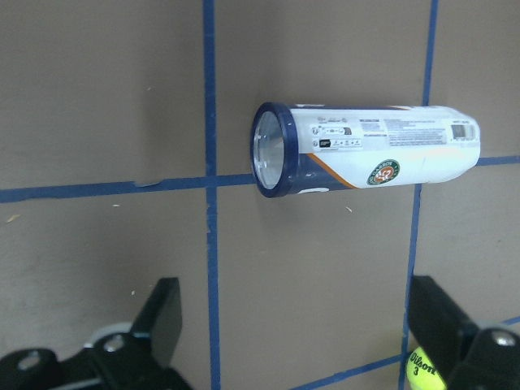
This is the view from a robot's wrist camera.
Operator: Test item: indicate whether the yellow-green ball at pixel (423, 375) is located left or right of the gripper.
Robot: right
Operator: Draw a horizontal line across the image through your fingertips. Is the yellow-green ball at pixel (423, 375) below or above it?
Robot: below
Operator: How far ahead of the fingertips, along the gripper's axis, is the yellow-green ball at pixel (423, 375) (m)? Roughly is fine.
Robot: 0.24 metres
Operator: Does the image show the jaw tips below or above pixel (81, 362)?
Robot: above
